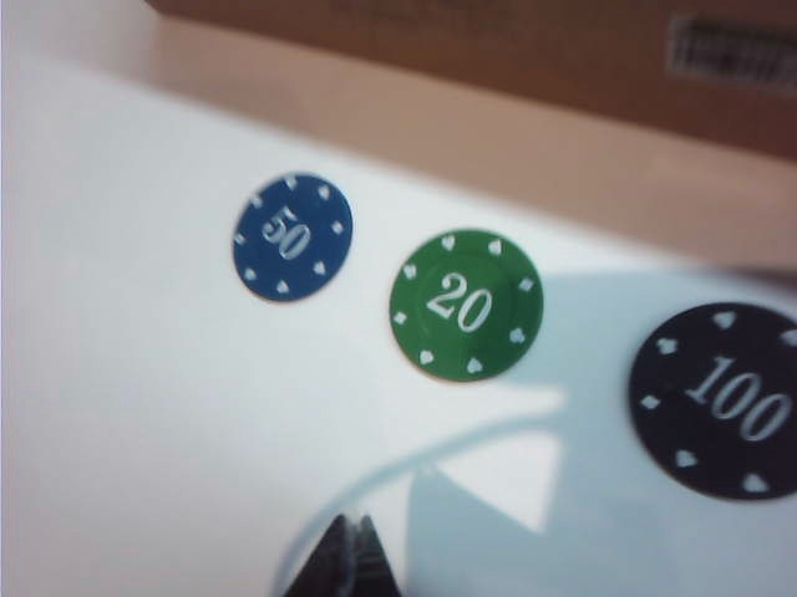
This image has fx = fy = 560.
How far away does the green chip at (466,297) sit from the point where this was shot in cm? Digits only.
13.8
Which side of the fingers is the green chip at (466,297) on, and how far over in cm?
right: 2.3
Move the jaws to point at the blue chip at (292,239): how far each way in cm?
left: 2.5, up: 1.2
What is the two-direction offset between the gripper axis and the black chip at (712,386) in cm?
right: 7.0, up: 0.6
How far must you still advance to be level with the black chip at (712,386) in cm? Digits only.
2.8
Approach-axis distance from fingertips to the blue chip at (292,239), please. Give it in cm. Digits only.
8.3
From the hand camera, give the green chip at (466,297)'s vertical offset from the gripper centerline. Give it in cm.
up: 0.9
